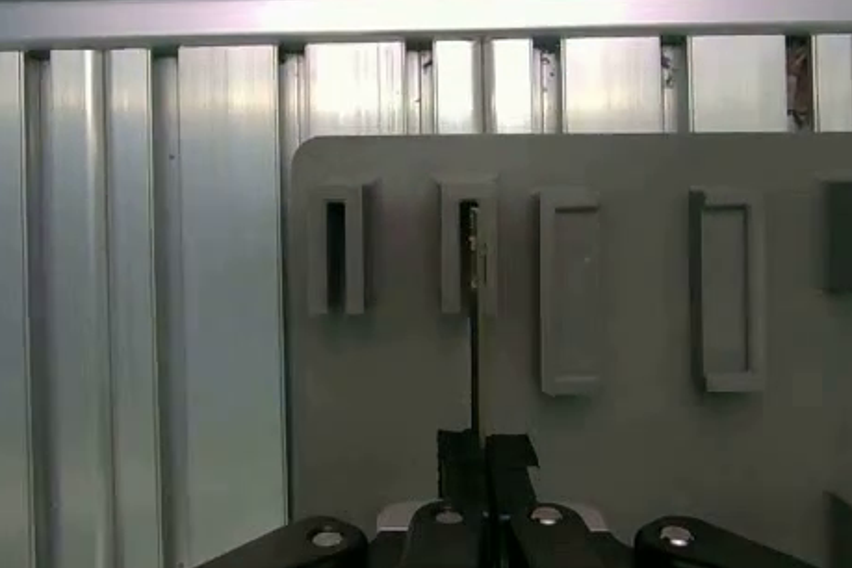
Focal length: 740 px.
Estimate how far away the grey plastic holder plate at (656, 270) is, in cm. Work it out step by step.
Physical size ≈ 12.0 cm
Edge pixels: (630, 136), (630, 533)
Size in the image = 533 − 136 = 397 px
Depth = focal length × physical size / size in the image = 740 × 12.0 / 397 = 22.4 cm
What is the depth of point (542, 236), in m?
0.21
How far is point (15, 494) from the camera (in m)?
0.23
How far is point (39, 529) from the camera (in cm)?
22.7
